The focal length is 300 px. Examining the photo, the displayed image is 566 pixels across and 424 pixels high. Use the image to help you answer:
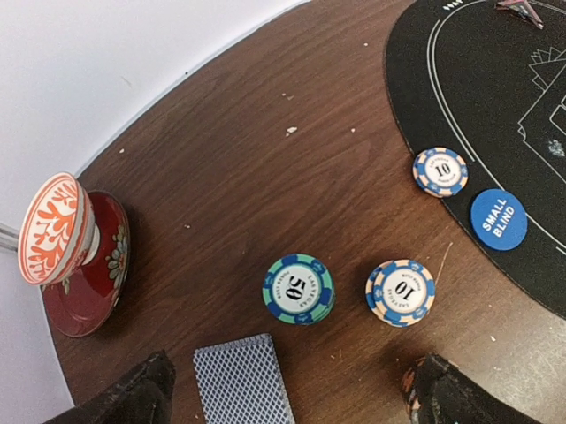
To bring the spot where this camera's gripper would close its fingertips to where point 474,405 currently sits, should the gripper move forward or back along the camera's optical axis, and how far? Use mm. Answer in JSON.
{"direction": "back", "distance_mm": 37}

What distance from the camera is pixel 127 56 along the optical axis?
289 mm

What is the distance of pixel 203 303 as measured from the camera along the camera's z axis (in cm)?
22.6

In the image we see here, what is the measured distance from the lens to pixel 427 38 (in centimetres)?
26.3

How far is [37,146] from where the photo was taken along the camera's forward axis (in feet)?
0.942

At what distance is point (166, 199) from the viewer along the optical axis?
0.889 feet

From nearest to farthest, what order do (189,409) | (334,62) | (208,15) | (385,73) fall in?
(189,409) < (385,73) < (334,62) < (208,15)

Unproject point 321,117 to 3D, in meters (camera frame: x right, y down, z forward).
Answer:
(0.027, -0.094, 0.258)

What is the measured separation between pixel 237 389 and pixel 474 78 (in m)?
0.342

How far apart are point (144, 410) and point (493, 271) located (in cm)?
22.1

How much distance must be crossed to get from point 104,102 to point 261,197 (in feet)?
0.869

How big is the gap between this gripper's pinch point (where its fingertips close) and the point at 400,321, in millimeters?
101

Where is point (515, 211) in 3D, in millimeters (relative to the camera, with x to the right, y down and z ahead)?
(170, -7, 183)

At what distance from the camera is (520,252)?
17.6 centimetres

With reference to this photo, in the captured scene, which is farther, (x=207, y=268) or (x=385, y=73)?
(x=385, y=73)

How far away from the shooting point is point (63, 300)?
0.253 m

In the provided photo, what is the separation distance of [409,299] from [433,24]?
0.309 meters

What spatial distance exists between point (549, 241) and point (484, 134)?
0.105 m

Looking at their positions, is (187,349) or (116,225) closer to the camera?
(187,349)

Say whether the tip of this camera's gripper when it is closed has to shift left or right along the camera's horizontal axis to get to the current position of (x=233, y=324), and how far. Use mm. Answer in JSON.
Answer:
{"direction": "left", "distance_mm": 45}

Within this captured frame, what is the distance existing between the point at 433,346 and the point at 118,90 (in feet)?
1.415

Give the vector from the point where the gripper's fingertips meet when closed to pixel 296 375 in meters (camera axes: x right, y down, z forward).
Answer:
(0.003, 0.056, 0.098)

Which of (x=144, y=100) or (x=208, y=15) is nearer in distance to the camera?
(x=208, y=15)

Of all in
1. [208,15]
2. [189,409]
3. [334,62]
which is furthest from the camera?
[208,15]

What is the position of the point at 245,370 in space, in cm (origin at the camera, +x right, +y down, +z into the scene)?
(-3.1, 10.3, 18.6)

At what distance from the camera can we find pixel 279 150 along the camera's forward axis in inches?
10.10

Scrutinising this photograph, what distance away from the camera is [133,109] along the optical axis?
0.340 m
